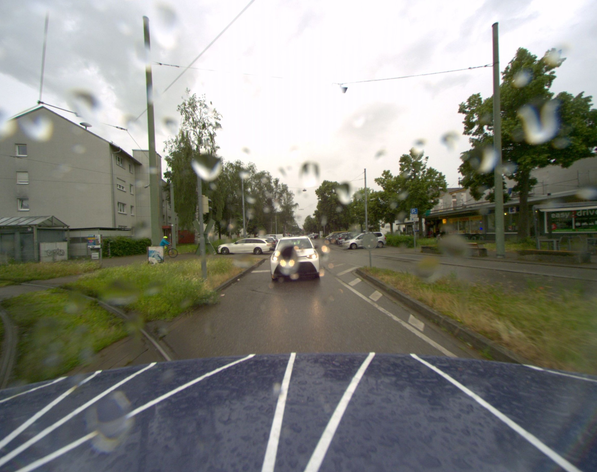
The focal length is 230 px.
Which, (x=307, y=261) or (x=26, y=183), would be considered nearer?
(x=307, y=261)

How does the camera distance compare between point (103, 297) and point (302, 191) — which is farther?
point (302, 191)

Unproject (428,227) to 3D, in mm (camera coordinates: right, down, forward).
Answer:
(20828, -1314, 37786)

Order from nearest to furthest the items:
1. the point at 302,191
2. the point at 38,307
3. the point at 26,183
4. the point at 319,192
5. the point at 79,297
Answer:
the point at 38,307 → the point at 79,297 → the point at 26,183 → the point at 302,191 → the point at 319,192

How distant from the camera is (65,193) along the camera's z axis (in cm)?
2296

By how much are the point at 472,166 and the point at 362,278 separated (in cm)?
1530

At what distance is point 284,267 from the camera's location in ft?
25.1

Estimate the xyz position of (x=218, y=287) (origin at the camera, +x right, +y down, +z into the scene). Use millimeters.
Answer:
(-2522, 1619, 7354)

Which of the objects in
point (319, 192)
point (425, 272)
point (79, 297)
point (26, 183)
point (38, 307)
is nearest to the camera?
point (38, 307)

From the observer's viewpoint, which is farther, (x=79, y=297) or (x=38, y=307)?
(x=79, y=297)

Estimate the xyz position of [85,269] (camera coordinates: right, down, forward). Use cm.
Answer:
(-1046, 164, 1123)

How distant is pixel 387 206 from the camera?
118 ft

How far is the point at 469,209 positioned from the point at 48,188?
144 feet

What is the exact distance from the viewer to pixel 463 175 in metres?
17.9

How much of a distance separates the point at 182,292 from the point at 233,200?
3429 cm

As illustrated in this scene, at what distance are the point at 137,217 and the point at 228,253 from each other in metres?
17.5

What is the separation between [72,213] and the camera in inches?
909

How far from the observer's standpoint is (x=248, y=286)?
26.3ft

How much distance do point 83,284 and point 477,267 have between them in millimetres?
15569

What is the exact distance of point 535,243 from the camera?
15651 millimetres

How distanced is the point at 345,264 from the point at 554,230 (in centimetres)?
1978

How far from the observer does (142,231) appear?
29876mm

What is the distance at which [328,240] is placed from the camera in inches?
1663
